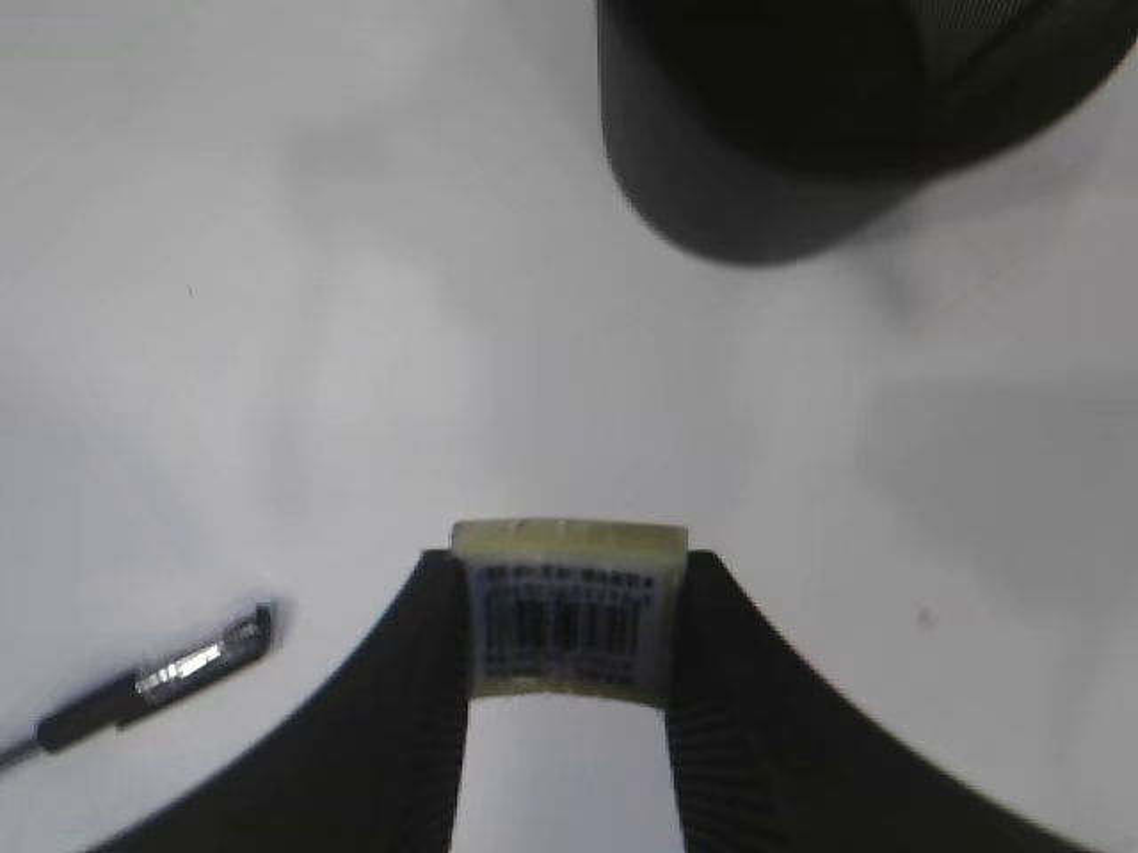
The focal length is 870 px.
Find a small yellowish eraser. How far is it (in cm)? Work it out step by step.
Pixel: (571, 596)
Opposite edges: (562, 692), (571, 519)
Size in the image = sqrt((571 - 562)**2 + (692 - 519)**2) = 173 px
Actual size ~ 2.3 cm
Depth = focal length * actual size / size in the image = 870 * 2.3 / 173 = 11.6 cm
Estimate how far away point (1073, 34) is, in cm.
13.3
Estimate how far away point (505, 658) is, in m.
0.113
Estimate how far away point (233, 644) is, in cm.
23.0
